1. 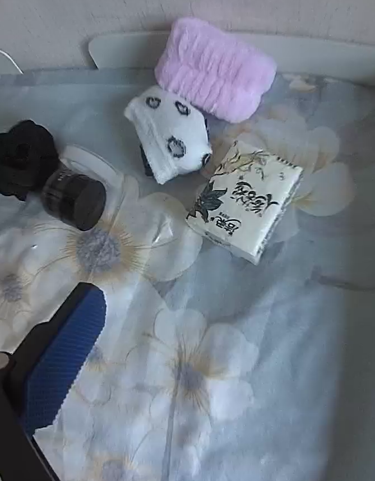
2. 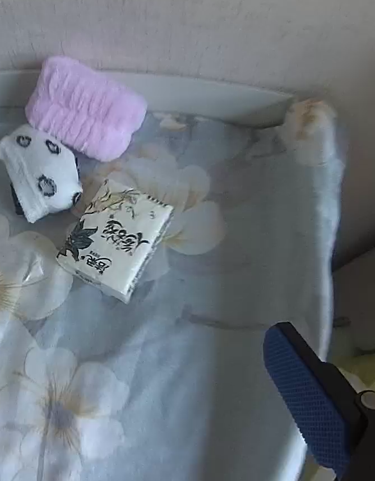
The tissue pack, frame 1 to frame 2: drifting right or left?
left

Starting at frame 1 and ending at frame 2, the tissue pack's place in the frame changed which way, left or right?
left

